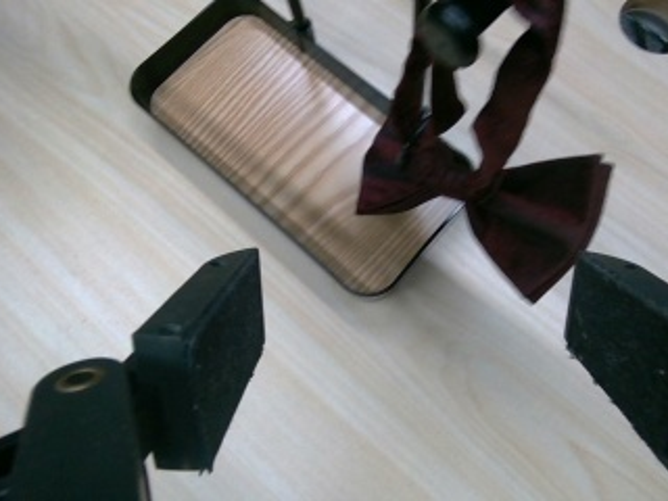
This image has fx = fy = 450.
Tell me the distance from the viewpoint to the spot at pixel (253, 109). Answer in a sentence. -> The spot at pixel (253, 109) sits about 292 mm away.
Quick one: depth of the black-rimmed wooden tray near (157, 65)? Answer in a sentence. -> Its depth is about 291 mm.
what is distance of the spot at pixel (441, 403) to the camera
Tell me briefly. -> Looks like 245 mm.
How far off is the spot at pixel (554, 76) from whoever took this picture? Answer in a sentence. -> Its depth is about 285 mm.
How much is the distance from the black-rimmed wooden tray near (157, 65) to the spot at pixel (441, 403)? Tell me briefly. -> ~265 mm
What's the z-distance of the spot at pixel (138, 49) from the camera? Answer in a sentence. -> I'd estimate 324 mm.
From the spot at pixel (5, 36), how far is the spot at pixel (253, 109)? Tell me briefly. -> Looks like 194 mm.
